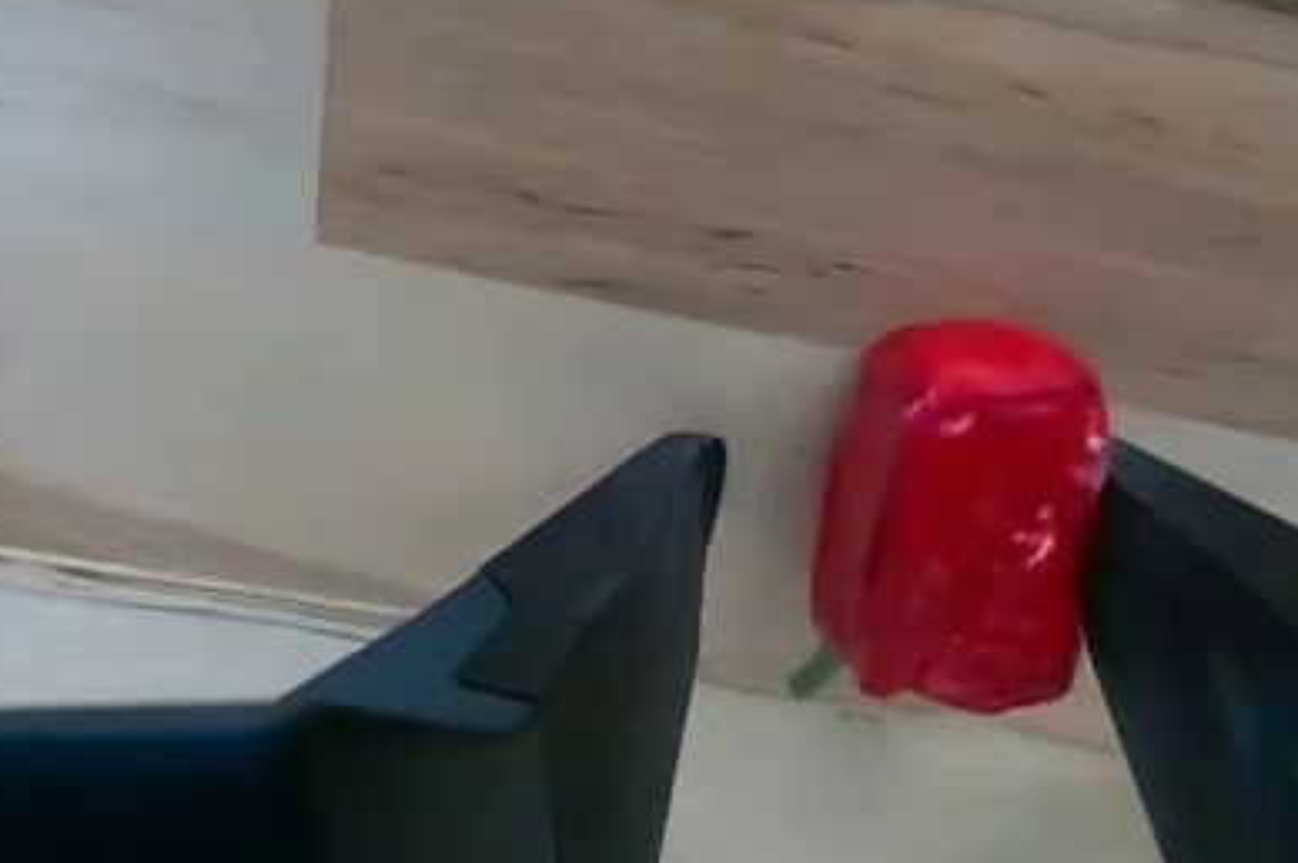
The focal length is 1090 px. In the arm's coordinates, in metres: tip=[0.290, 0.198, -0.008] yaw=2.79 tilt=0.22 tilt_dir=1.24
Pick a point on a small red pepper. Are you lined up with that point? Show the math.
Small red pepper: at (958, 520)
Spot straight below the gripper: (904, 480)
Error right in the image ≈ 0.003 m
Error up in the image ≈ 0.009 m, ignoring height (the point only appears below the landing spot because of the viewpoint)
Image right, in the arm's axes = (cos(yaw), sin(yaw)) = (cos(2.79), sin(2.79)) = (-0.939, 0.344)
Image up, in the arm's axes = (-sin(yaw), cos(yaw)) = (-0.344, -0.939)
Move = error right × image right + error up × image up = 0.003 × (-0.939, 0.344) + 0.009 × (-0.344, -0.939) = (-0.006, -0.007) m
Target = tip + move = (0.290, 0.198) + (-0.006, -0.007) = (0.284, 0.191) m
Distance to move = √((-0.006)² + (-0.007)²) = 0.009 m
Lined up (within 0.02 m)? 0.009 < 0.02, so yes
